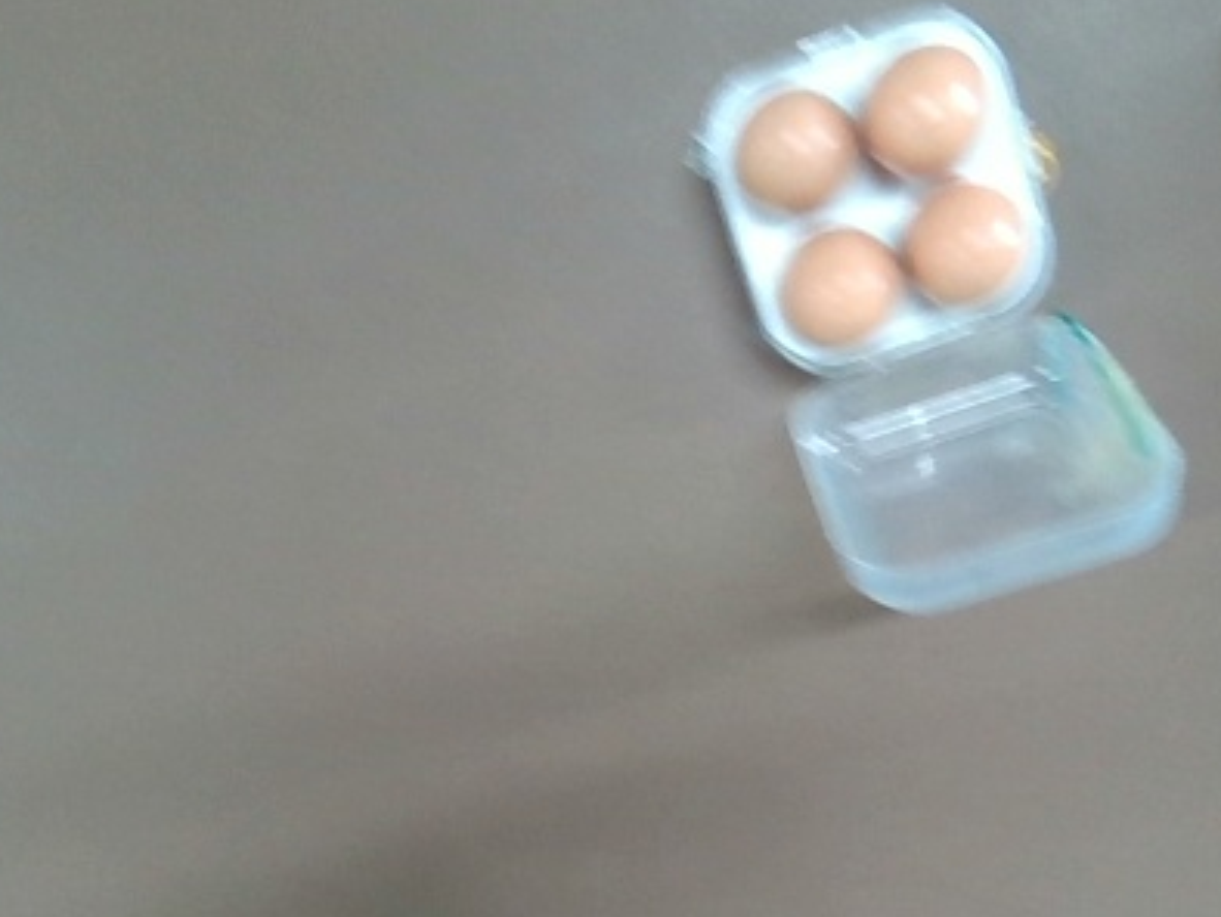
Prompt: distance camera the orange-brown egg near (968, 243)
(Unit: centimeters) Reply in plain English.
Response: The camera sees the orange-brown egg near (968, 243) at a depth of 38.8 cm.

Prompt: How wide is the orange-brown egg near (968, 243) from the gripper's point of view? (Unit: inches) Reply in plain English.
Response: The orange-brown egg near (968, 243) is roughly 1.5 in across.

